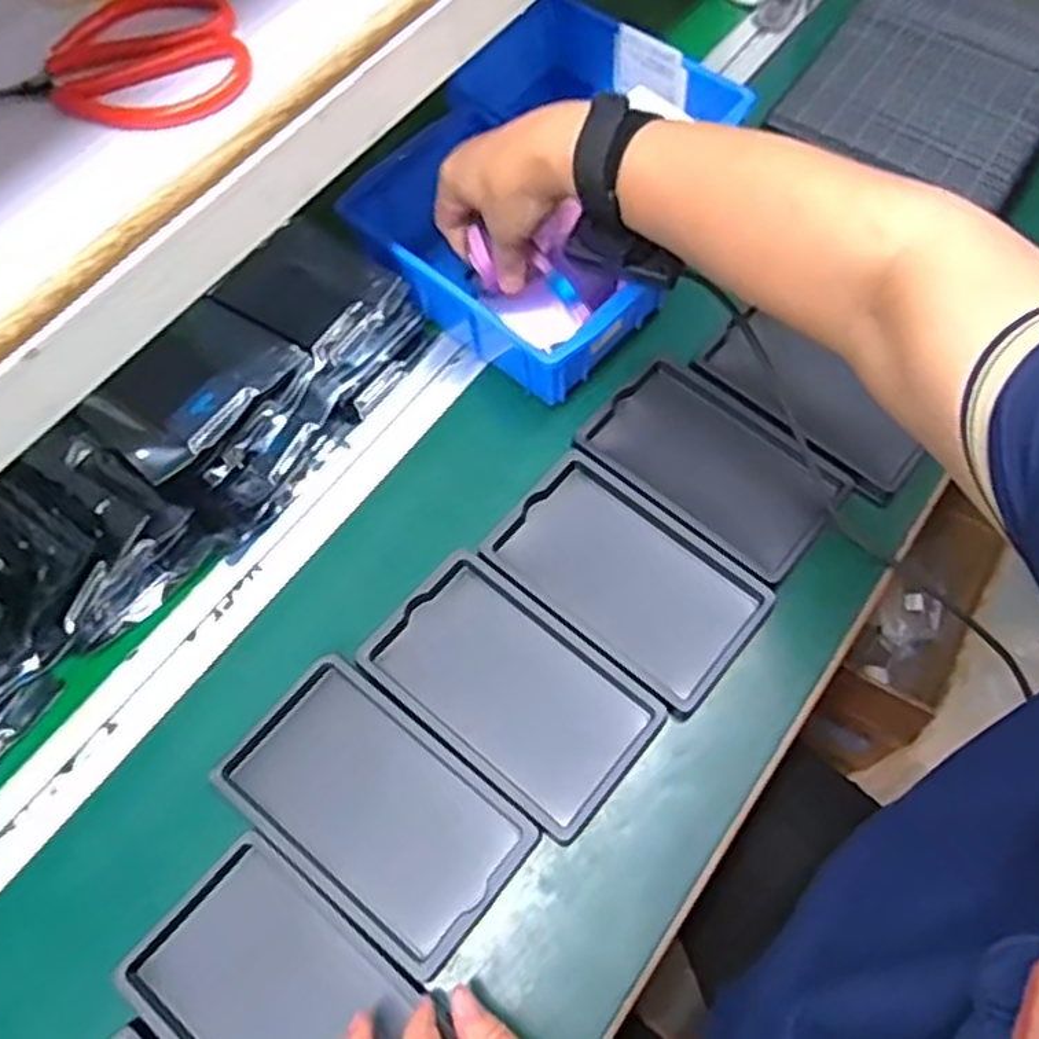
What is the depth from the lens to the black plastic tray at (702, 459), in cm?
55.5
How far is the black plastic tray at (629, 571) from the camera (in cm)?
52.4
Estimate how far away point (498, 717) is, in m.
0.485
